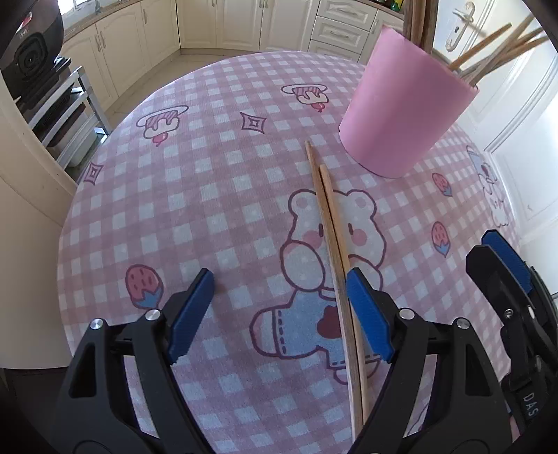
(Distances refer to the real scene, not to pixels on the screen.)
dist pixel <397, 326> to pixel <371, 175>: 12.8cm
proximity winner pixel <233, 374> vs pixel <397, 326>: pixel <397, 326>
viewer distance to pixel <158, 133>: 15.7cm
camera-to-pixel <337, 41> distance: 118.8cm
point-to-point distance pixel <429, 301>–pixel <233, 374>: 14.4cm
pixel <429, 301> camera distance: 12.5cm
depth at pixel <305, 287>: 12.2cm
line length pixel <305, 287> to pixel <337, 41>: 176.5cm
